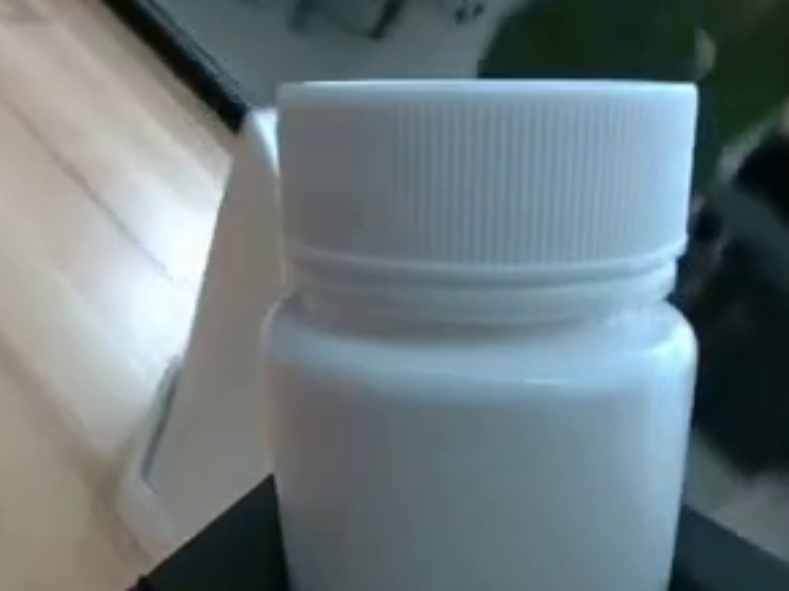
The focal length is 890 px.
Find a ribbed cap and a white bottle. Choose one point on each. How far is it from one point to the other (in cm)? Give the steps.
Ribbed cap: pixel (473, 182), depth: about 6.5 cm
White bottle: pixel (483, 348), depth: about 6.9 cm
Gap in the image plane: about 1.2 cm
Depth gap = 6.9 - 6.5 = 0.4 cm
Total distance = sqrt(gap in the image plane^2 + depth gap^2) = sqrt(1.2^2 + 0.4^2) = 1.3 cm
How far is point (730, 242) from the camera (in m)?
2.672
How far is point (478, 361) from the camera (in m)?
0.069
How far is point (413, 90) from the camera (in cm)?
6.5
